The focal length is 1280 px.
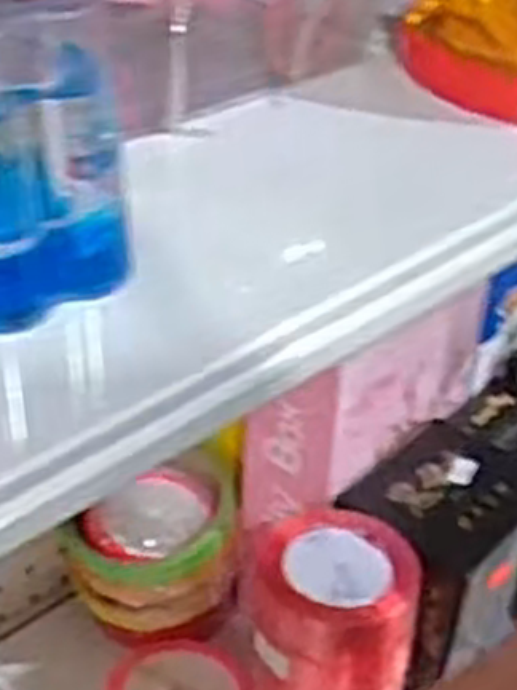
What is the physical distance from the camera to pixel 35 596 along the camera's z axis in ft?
2.585

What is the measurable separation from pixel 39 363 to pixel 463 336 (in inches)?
17.76

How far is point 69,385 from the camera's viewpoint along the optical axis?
0.360 metres

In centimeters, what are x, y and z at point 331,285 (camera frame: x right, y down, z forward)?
(2.1, -1.7, 37.8)

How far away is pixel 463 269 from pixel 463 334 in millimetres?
381

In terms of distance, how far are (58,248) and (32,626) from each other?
1.666 feet

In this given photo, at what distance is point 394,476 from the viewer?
28.59 inches

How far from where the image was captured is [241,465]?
74.5cm

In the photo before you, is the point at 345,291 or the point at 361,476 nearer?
the point at 345,291

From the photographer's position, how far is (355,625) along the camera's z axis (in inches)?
24.63

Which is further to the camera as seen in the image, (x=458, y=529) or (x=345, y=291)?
(x=458, y=529)

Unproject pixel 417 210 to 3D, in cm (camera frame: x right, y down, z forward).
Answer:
(5.1, -4.3, 41.5)

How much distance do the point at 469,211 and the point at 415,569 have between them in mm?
295

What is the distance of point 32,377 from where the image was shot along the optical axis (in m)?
0.355

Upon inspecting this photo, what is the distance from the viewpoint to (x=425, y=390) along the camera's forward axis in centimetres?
75.0

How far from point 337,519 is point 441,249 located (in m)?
0.308

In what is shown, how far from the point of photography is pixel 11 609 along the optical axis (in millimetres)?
781

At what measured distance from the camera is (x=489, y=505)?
70.7 centimetres

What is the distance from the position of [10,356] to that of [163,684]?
16.94 inches

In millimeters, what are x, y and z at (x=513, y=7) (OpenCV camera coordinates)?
(92, -120, 471)

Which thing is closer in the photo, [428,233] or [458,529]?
[428,233]
